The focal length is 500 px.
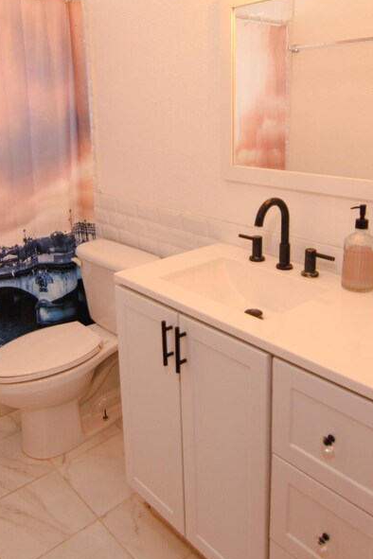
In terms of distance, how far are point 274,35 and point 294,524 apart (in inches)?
51.4

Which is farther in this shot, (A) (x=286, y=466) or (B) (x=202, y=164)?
(B) (x=202, y=164)

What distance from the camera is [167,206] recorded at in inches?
80.7

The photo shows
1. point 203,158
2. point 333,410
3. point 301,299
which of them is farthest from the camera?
point 203,158

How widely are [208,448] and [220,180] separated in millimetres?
891

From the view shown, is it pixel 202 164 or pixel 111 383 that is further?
pixel 111 383

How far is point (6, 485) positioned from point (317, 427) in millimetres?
1415

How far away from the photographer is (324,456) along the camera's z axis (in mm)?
1084

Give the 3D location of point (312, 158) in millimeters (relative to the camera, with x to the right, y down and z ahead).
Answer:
(374, -359, 1444)

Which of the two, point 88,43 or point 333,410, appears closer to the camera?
point 333,410

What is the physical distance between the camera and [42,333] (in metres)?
2.17

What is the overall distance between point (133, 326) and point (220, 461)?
0.45 meters

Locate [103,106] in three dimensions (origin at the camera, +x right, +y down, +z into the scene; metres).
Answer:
(-0.39, -0.82, 2.27)

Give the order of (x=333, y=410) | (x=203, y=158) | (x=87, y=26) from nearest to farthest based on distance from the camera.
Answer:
(x=333, y=410) < (x=203, y=158) < (x=87, y=26)

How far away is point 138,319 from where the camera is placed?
1520mm

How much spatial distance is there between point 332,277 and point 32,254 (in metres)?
1.42

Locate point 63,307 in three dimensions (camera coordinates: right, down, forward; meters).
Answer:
(-0.60, 0.13, 2.46)

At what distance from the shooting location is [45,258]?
2352mm

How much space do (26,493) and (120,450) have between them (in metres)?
0.39

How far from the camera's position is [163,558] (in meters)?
1.70

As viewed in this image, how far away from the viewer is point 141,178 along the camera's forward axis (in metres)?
2.15

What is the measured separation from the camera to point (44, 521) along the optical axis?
1844 millimetres

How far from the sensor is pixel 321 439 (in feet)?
3.55
